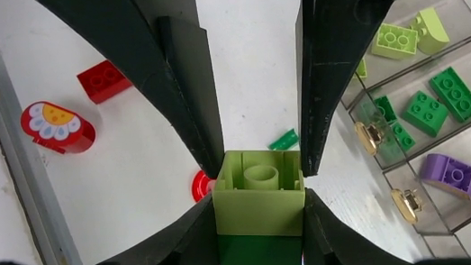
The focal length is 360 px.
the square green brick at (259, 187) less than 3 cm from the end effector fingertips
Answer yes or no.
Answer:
Yes.
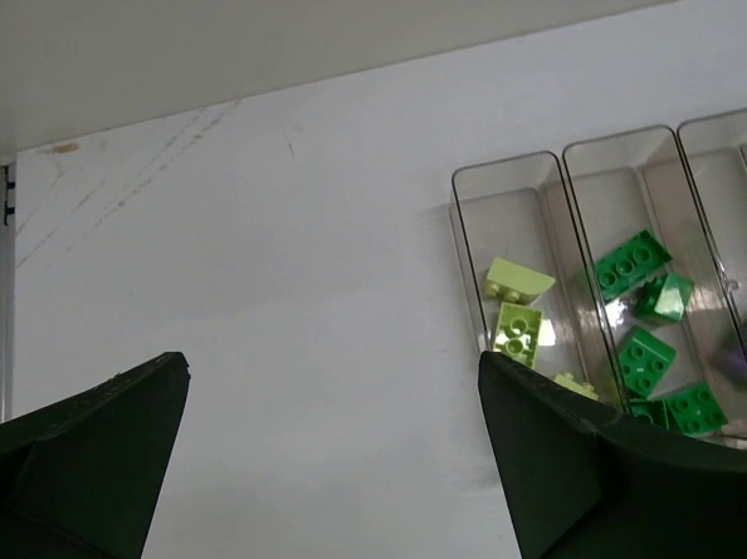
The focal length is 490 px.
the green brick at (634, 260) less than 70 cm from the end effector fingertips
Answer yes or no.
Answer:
Yes.
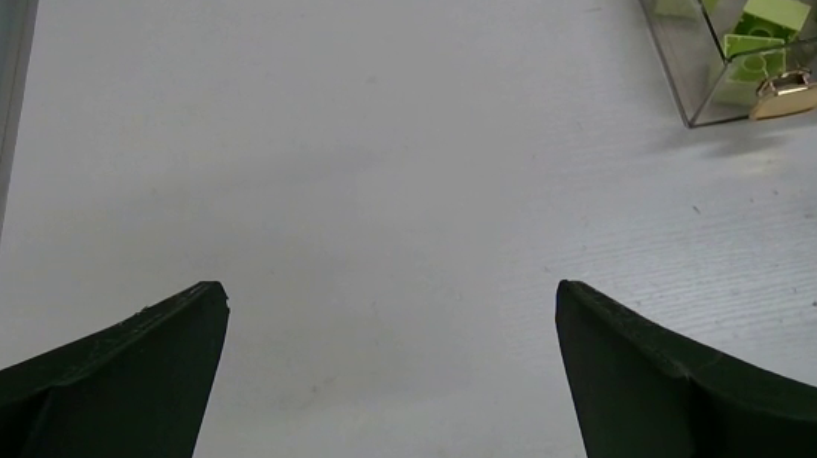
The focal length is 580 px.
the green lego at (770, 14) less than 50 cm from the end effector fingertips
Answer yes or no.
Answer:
Yes.
